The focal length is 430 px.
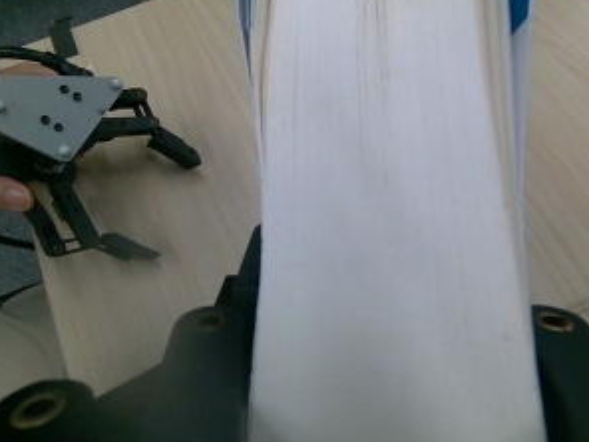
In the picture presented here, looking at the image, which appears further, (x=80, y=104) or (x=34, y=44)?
(x=34, y=44)

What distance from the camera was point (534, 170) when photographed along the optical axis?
1.138ft

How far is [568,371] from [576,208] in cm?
33.0

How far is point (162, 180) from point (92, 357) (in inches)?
5.80

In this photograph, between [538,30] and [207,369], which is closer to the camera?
[207,369]

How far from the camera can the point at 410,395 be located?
64 millimetres

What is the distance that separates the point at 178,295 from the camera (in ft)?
1.085

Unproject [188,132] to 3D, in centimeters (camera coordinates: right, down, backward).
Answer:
(-9.3, -7.8, -38.6)

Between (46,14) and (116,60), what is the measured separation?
1.217 metres

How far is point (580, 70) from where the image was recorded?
381 mm

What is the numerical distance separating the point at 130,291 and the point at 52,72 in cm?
16.0

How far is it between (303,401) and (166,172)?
333 millimetres

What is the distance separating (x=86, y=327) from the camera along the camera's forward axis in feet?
1.070

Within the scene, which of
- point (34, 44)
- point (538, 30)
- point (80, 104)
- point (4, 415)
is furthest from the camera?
point (34, 44)

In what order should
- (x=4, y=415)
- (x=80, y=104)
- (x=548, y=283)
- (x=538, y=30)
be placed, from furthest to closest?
(x=538, y=30)
(x=548, y=283)
(x=80, y=104)
(x=4, y=415)

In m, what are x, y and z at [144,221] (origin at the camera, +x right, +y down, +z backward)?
(-0.121, 0.001, -0.356)

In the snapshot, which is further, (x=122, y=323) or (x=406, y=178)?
(x=122, y=323)

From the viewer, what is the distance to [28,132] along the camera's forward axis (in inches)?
9.34

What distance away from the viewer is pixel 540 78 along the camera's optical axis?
0.381 m

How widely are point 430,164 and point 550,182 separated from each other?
1.073 ft

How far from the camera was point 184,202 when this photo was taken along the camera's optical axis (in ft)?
1.183

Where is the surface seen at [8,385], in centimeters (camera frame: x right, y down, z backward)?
(-24.3, 14.0, -37.6)

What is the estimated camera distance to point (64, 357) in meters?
0.319
